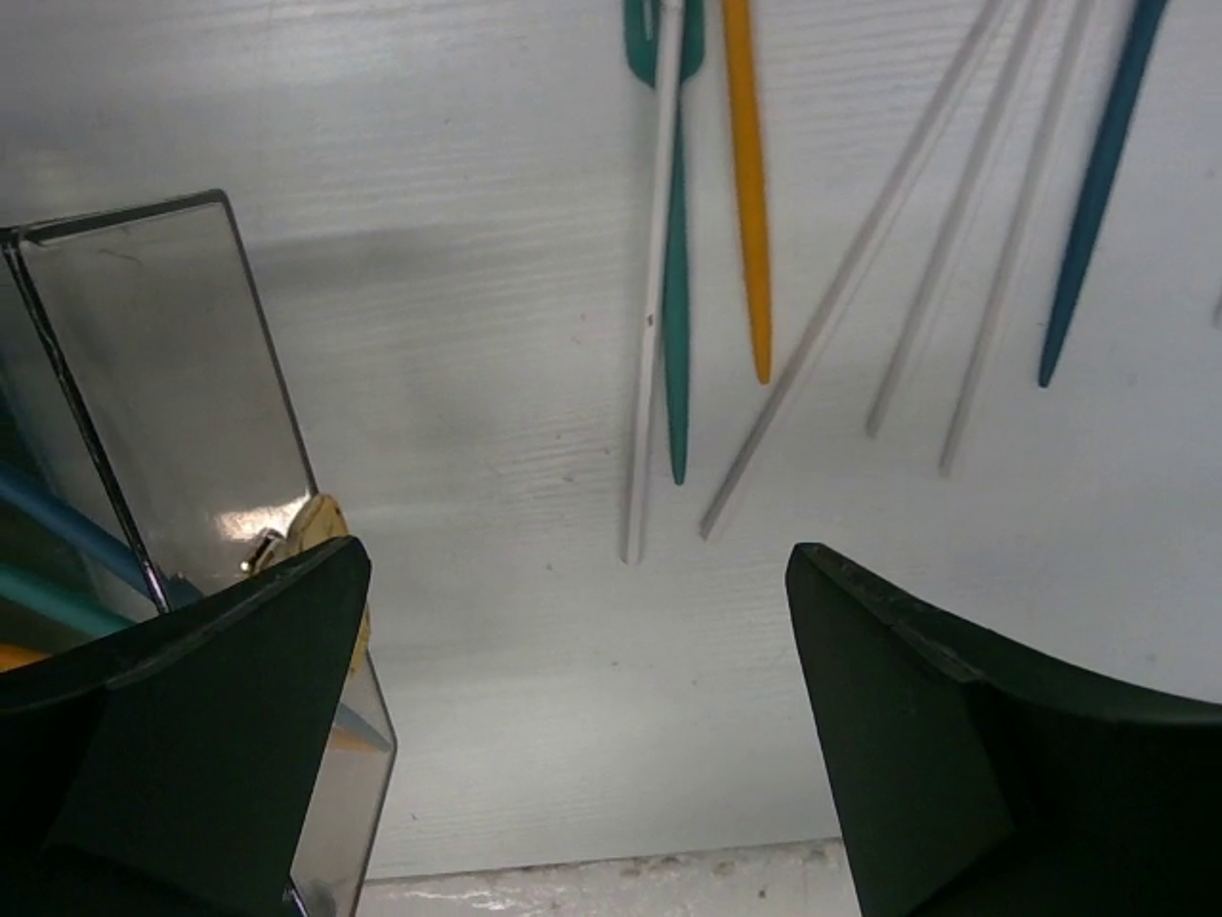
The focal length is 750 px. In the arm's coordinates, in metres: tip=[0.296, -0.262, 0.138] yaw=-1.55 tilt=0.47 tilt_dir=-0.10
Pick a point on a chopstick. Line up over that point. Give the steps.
Chopstick: at (655, 283)
Going straight down, the gripper lands at: (567, 382)
Gap right in the picture ~ 0.029 m
Gap up in the picture ~ 0.034 m
Picture right, in the arm's axes = (cos(yaw), sin(yaw)) = (cos(-1.55), sin(-1.55)) = (0.021, -1.000)
Picture up, in the arm's axes = (-sin(yaw), cos(yaw)) = (1.000, 0.021)
Move = gap right * picture right + gap up * picture up = 0.029 * (0.021, -1.000) + 0.034 * (1.000, 0.021) = (0.035, -0.028) m
Target = tip + move = (0.296, -0.262) + (0.035, -0.028) = (0.331, -0.290) m
Distance to move = sqrt(0.035**2 + (-0.028)**2) = 0.045 m
Lined up to begin with (within 0.02 m)? 0.045 >= 0.02, so no
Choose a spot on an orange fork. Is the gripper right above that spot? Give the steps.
Orange fork: at (745, 191)
Going straight down, the gripper lands at: (567, 382)
Gap right in the picture ~ 0.054 m
Gap up in the picture ~ 0.062 m
Picture right, in the arm's axes = (cos(yaw), sin(yaw)) = (cos(-1.55), sin(-1.55)) = (0.021, -1.000)
Picture up, in the arm's axes = (-sin(yaw), cos(yaw)) = (1.000, 0.021)
Move = gap right * picture right + gap up * picture up = 0.054 * (0.021, -1.000) + 0.062 * (1.000, 0.021) = (0.063, -0.053) m
Target = tip + move = (0.296, -0.262) + (0.063, -0.053) = (0.359, -0.315) m
Distance to move = sqrt(0.063**2 + (-0.053)**2) = 0.082 m
Lined up (within 0.02 m)? 0.082 >= 0.02, so no
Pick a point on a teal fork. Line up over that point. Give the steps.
Teal fork: at (676, 344)
Going straight down, the gripper lands at: (567, 382)
Gap right in the picture ~ 0.036 m
Gap up in the picture ~ 0.014 m
Picture right, in the arm's axes = (cos(yaw), sin(yaw)) = (cos(-1.55), sin(-1.55)) = (0.021, -1.000)
Picture up, in the arm's axes = (-sin(yaw), cos(yaw)) = (1.000, 0.021)
Move = gap right * picture right + gap up * picture up = 0.036 * (0.021, -1.000) + 0.014 * (1.000, 0.021) = (0.015, -0.036) m
Target = tip + move = (0.296, -0.262) + (0.015, -0.036) = (0.311, -0.298) m
Distance to move = sqrt(0.015**2 + (-0.036)**2) = 0.039 m
Lined up to begin with (within 0.02 m)? 0.039 >= 0.02, so no
